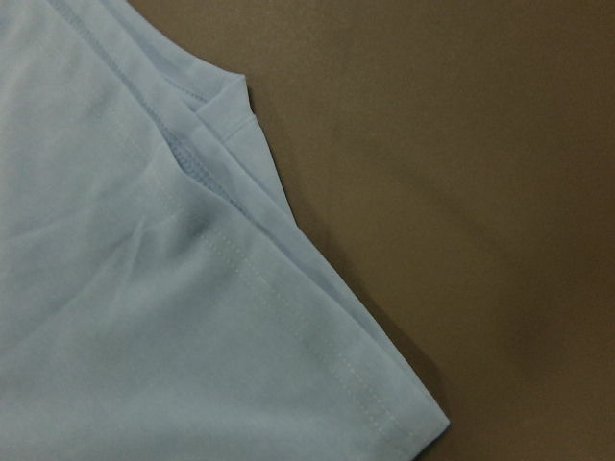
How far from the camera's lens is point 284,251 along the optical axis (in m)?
0.183

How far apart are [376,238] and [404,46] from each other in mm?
81

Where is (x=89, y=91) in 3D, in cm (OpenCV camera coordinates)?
(-10.2, -6.4, 20.6)

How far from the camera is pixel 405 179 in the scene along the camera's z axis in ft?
0.588

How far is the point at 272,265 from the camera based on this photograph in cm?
18.4

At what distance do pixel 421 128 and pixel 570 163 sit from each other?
5.7 cm

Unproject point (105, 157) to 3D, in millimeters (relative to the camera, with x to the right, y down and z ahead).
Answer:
(-93, -32, 202)

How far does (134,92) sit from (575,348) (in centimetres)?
21.0

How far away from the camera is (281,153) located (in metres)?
0.189

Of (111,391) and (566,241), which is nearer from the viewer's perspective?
(566,241)

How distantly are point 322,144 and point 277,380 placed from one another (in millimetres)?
99

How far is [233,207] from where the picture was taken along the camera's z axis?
18.8 centimetres

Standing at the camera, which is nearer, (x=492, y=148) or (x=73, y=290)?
(x=492, y=148)

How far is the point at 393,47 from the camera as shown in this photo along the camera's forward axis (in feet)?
0.607

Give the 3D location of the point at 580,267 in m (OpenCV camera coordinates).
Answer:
(0.101, 0.014, 0.165)

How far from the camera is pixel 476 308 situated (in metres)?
0.170

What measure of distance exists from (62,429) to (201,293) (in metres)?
0.086

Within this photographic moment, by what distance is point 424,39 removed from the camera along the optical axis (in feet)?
0.600

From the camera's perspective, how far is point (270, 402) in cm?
17.8

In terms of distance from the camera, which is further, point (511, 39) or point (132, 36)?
point (132, 36)

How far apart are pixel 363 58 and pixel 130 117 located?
0.107 metres
